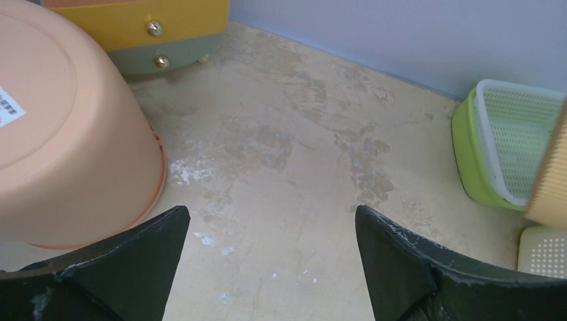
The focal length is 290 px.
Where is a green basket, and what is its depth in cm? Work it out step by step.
Location: (473, 173)
Endpoints: (457, 108), (498, 207)
Apparent size = √((498 - 457)² + (207 - 108)²) = 107 px
True size ≈ 22.7 cm
Distance = focal length × true size / apparent size = 290 × 22.7 / 107 = 61.5 cm
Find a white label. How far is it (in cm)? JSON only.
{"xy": [13, 112], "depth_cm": 22.6}
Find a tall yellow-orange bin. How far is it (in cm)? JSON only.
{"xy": [154, 35], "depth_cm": 41.0}
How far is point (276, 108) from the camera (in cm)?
57.0
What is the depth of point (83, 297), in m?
0.070
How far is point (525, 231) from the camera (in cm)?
62.2
